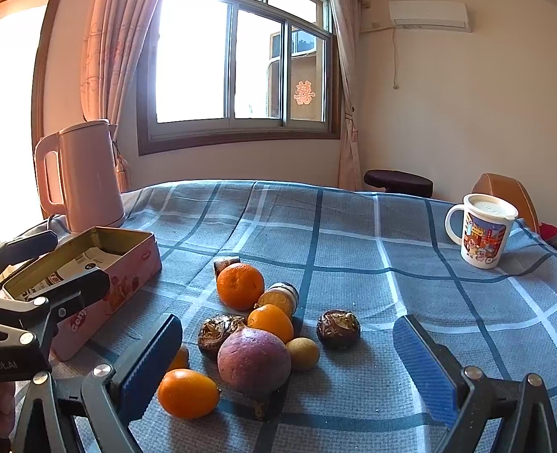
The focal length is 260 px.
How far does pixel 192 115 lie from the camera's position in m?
1.360

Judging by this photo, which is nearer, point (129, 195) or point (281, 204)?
point (281, 204)

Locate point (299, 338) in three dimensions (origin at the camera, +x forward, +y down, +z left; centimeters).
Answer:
(18.1, 8.5, -1.6)

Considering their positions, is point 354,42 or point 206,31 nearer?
point 206,31

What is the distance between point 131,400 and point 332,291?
0.805 ft

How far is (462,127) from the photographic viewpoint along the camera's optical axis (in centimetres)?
174.9

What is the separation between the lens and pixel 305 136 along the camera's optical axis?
6.523 ft

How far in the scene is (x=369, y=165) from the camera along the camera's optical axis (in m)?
2.502

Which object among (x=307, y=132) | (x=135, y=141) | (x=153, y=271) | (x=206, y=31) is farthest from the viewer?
(x=307, y=132)

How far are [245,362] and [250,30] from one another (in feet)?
6.434

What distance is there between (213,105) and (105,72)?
30.23 inches

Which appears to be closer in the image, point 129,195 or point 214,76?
point 129,195

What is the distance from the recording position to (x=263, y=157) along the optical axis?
1.740 m

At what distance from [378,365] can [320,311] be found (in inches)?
3.38

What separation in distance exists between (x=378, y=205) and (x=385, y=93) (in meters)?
2.328

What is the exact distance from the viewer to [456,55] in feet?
4.981

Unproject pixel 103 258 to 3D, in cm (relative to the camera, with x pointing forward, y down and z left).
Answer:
(33.2, 4.6, 27.5)

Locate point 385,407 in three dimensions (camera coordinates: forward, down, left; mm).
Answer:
(136, 127, -75)

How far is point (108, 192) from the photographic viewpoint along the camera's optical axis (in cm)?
44.0

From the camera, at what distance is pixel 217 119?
1443 millimetres

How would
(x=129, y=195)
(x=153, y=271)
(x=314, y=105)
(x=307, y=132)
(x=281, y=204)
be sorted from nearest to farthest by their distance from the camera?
(x=153, y=271), (x=281, y=204), (x=129, y=195), (x=307, y=132), (x=314, y=105)

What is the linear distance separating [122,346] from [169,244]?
0.715 ft

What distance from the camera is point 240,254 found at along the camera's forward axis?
350mm
